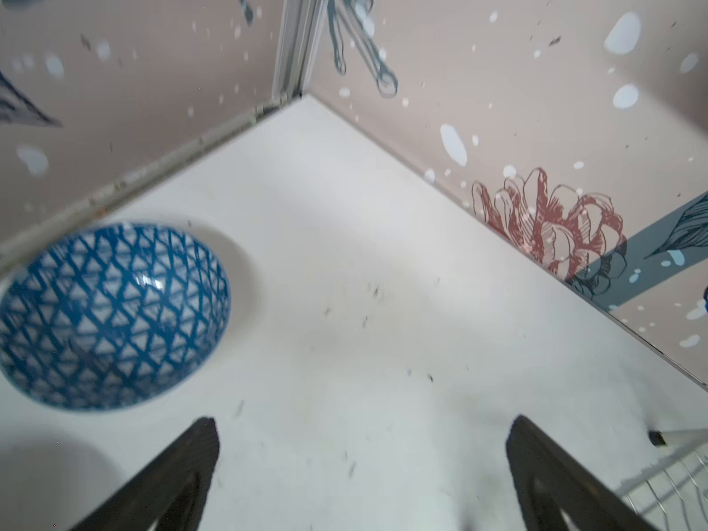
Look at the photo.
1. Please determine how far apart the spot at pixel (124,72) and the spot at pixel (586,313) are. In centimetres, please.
62.9 centimetres
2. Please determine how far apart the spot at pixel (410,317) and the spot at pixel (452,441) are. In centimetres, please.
11.5 centimetres
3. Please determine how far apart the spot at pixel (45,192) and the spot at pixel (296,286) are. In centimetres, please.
23.9 centimetres
